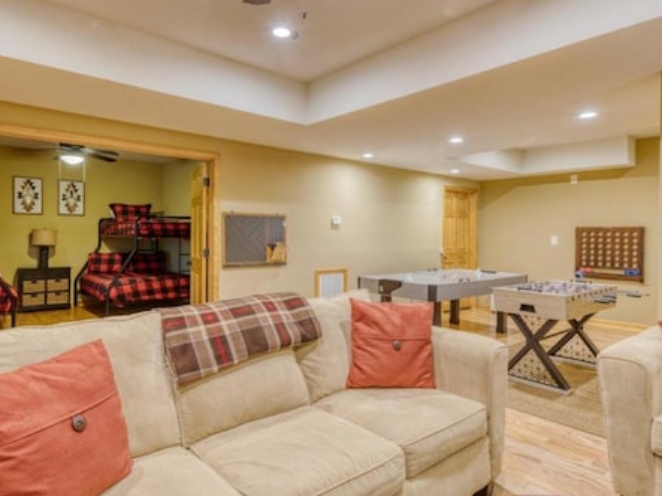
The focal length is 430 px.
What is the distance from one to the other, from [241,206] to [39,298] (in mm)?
3883

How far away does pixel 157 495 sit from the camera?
1.27m

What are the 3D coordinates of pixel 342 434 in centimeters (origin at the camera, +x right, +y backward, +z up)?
(4, -168, -71)

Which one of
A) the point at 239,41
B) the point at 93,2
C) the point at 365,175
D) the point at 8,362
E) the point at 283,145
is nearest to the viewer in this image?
the point at 8,362

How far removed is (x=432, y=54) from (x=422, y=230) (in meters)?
4.27

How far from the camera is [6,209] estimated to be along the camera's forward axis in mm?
6156

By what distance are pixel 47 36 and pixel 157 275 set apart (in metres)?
4.47

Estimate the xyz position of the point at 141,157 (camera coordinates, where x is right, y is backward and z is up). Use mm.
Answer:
(-3163, -7097, 1504)

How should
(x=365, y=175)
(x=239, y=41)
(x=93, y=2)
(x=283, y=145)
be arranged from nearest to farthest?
(x=93, y=2)
(x=239, y=41)
(x=283, y=145)
(x=365, y=175)

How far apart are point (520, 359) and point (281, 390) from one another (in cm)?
284

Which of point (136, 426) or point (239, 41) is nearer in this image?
point (136, 426)

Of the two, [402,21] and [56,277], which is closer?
[402,21]

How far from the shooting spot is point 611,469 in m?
2.05

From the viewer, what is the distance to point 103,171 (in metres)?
7.09

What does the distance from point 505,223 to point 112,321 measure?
6960mm

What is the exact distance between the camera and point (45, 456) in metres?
1.15

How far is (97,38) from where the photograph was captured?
8.93ft

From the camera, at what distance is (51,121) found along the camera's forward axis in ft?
11.6

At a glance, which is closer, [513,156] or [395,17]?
[395,17]

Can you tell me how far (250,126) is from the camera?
3985 mm

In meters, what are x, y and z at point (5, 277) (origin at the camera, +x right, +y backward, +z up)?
(-4.76, -6.20, -0.42)

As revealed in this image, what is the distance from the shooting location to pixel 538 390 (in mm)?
3530

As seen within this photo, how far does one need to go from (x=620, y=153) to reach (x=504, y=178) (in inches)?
79.2
